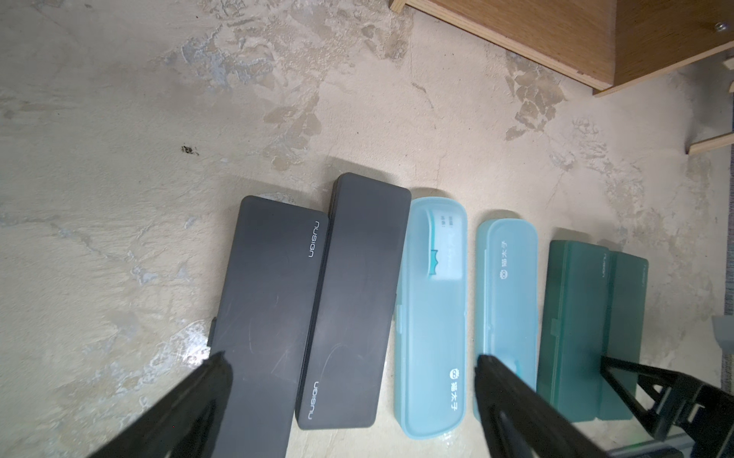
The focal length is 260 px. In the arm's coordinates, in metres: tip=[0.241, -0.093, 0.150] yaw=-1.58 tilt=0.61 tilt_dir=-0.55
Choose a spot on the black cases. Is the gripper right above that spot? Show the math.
Black cases: at (270, 298)
Where the gripper would land: (306, 298)
Offset right in the picture: about -0.026 m
Offset up in the picture: about 0.002 m
Picture right, in the arm's axes = (cos(yaw), sin(yaw)) = (cos(-1.58), sin(-1.58)) = (-0.009, -1.000)
Picture up, in the arm's axes = (-sin(yaw), cos(yaw)) = (1.000, -0.009)
Move = offset right * picture right + offset up * picture up = -0.026 * (-0.009, -1.000) + 0.002 * (1.000, -0.009) = (0.002, 0.026) m
Goal = tip + move = (0.241, -0.093) + (0.002, 0.026) = (0.243, -0.067) m
Distance to move = sqrt(0.002^2 + 0.026^2) = 0.026 m
Lined up (within 0.02 m)? 0.026 >= 0.02, so no
